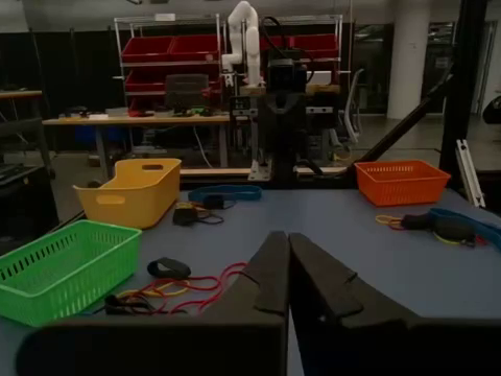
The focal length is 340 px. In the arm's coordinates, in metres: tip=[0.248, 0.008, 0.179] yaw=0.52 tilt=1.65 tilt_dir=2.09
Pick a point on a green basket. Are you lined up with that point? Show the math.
Green basket: pixel (27, 273)
Where the gripper would land, going straight down: below the image
Offset right in the image ~ -0.297 m
Offset up in the image ~ 0.262 m
Image right, in the arm's axes = (cos(yaw), sin(yaw)) = (cos(0.52), sin(0.52)) = (0.868, 0.497)
Image up, in the arm's axes = (-sin(yaw), cos(yaw)) = (-0.497, 0.868)
Move = offset right * image right + offset up * image up = -0.297 * (0.868, 0.497) + 0.262 * (-0.497, 0.868) = (-0.388, 0.080) m
New position = tip + move = (0.248, 0.008) + (-0.388, 0.080) = (-0.140, 0.088) m
Distance to move = sqrt((-0.388)**2 + 0.080**2) = 0.396 m
Lined up (within 0.02 m)? 0.396 >= 0.02, so no
